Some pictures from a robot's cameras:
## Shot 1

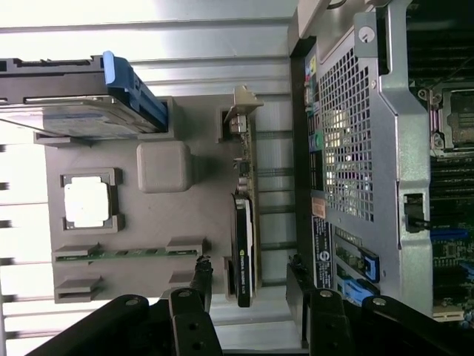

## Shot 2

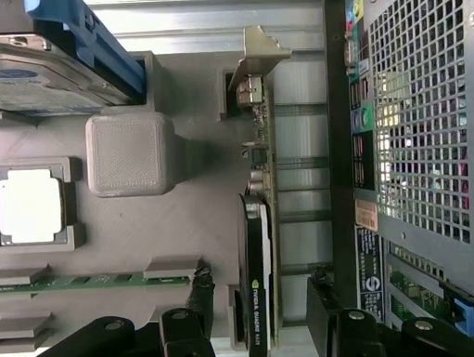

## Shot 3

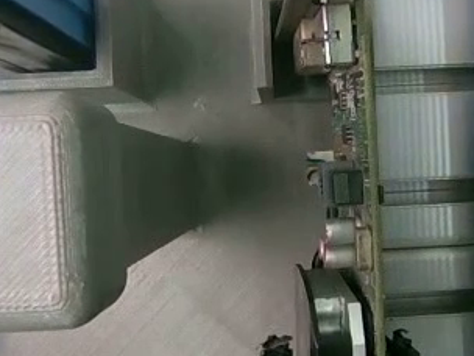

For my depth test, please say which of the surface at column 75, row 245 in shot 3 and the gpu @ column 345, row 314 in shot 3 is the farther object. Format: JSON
{"estimate": "gpu @ column 345, row 314 in shot 3"}
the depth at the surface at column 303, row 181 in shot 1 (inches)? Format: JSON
{"estimate_in": 11.6}
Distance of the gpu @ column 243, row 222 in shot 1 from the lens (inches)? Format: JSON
{"estimate_in": 9.0}
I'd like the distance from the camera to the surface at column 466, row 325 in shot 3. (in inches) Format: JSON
{"estimate_in": 8.3}
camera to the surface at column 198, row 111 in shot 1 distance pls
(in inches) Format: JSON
{"estimate_in": 12.0}
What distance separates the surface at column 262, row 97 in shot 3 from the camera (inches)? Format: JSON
{"estimate_in": 7.5}
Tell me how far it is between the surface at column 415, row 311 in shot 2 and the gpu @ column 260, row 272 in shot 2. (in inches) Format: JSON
{"estimate_in": 3.6}
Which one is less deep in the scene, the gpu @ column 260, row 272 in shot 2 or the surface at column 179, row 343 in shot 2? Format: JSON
{"estimate": "surface at column 179, row 343 in shot 2"}
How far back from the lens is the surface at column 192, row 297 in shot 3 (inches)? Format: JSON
{"estimate_in": 8.5}
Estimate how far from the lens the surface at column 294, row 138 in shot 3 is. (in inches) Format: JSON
{"estimate_in": 8.4}
